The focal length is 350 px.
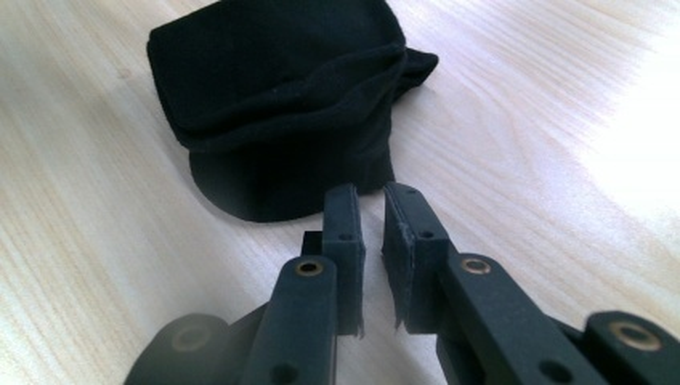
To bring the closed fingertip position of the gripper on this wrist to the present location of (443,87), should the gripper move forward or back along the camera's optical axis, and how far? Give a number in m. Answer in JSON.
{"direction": "forward", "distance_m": 0.037}

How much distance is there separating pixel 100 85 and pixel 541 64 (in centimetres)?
19.3

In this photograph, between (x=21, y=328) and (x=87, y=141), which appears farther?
(x=87, y=141)

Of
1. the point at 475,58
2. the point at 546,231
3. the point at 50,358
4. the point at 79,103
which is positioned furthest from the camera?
the point at 475,58

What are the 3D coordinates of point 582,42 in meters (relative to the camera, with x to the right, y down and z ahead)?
(0.118, -0.073, 0.168)

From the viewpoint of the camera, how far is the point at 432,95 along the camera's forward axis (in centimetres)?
14.7

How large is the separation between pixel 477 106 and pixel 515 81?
0.085 ft

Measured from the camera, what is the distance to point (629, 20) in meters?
0.177

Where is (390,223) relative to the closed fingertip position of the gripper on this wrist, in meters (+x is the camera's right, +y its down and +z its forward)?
(0.004, 0.001, -0.027)

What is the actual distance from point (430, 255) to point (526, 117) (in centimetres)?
10.4

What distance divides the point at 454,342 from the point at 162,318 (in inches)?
3.20

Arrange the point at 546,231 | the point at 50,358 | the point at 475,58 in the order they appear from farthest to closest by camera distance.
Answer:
the point at 475,58
the point at 546,231
the point at 50,358

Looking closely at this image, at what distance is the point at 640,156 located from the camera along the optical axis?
0.135m

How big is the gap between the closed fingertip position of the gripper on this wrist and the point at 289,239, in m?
0.027

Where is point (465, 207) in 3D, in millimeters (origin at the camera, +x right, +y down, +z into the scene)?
(44, 5, 121)

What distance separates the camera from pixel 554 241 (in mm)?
116

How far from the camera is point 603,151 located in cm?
13.5

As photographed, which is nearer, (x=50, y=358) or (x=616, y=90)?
(x=50, y=358)

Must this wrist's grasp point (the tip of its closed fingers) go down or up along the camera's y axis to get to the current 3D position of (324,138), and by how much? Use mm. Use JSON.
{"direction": "up", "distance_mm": 22}

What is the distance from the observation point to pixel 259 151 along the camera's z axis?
0.104 m

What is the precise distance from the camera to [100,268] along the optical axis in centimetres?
10.6

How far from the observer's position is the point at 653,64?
161 millimetres

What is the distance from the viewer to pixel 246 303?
4.05 inches

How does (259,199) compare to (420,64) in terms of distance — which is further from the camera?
(420,64)

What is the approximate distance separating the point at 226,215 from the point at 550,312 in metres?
0.106

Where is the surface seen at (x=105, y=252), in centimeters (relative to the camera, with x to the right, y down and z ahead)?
(-7.4, 1.9, 10.9)

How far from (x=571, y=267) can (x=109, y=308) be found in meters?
0.143
